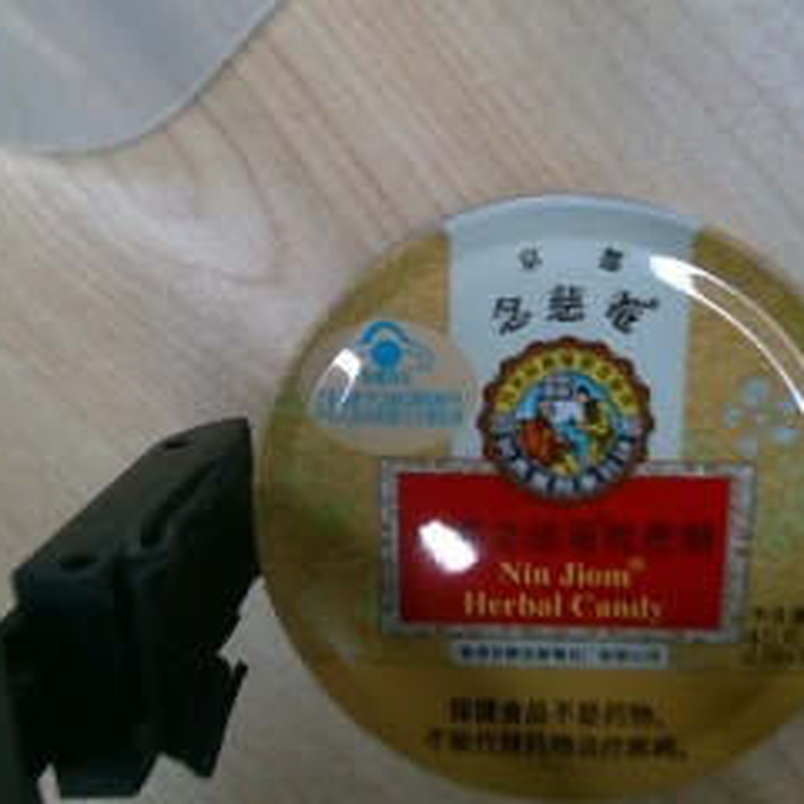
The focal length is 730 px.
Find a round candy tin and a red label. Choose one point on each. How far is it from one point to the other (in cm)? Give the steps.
Round candy tin: pixel (577, 474), depth ≈ 7.7 cm
Red label: pixel (611, 561), depth ≈ 7.9 cm
Offset in the image plane ≈ 1.0 cm
Depth offset = 7.9 - 7.7 = 0.2 cm
Distance = √(offset in the image plane² + depth offset²) = √(1.0² + 0.2²) = 1.0 cm
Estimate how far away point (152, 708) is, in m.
0.063
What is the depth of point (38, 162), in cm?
9.6
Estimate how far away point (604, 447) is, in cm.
7.6
